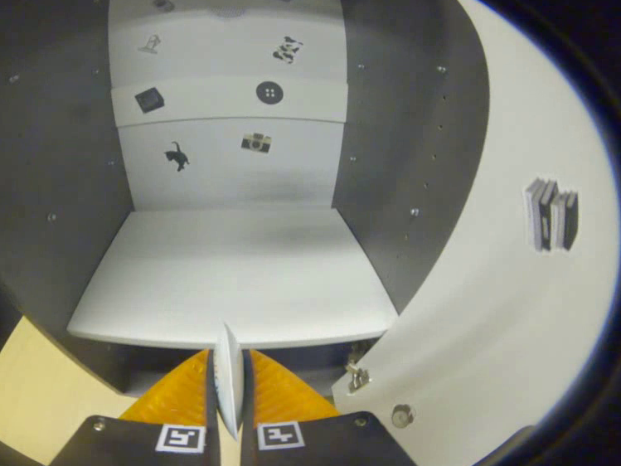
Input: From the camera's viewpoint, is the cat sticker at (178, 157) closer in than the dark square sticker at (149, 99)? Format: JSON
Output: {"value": false}
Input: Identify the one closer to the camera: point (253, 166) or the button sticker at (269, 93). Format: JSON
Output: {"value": "button sticker at (269, 93)"}
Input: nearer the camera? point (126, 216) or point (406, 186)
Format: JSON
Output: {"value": "point (406, 186)"}
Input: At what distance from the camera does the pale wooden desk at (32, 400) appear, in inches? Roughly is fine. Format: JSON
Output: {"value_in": 9}
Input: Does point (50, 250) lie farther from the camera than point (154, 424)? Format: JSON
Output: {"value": true}
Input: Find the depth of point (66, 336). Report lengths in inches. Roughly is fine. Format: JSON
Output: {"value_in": 7}
